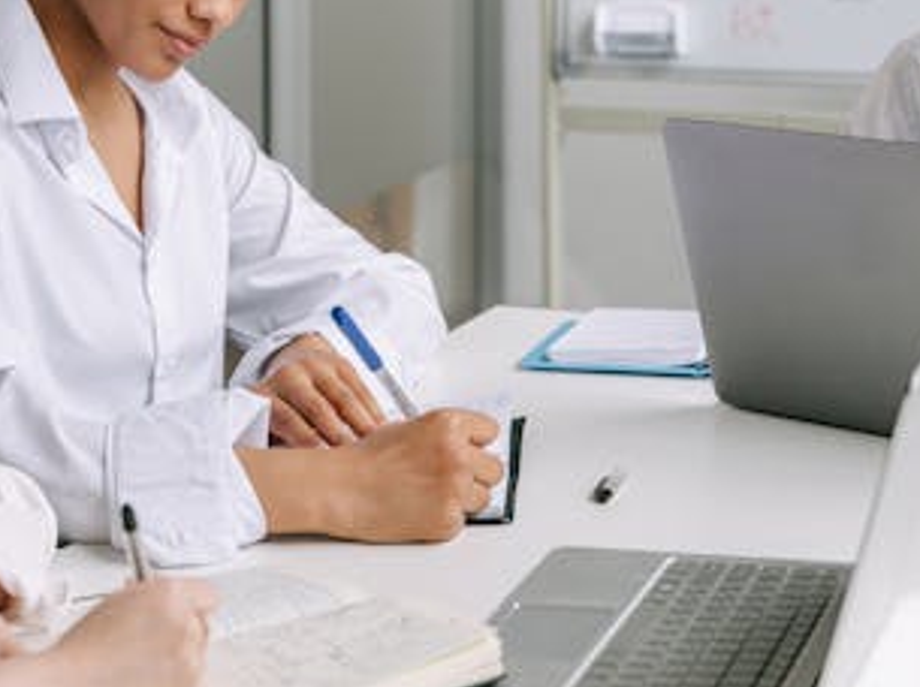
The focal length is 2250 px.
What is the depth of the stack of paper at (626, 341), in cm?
209.0
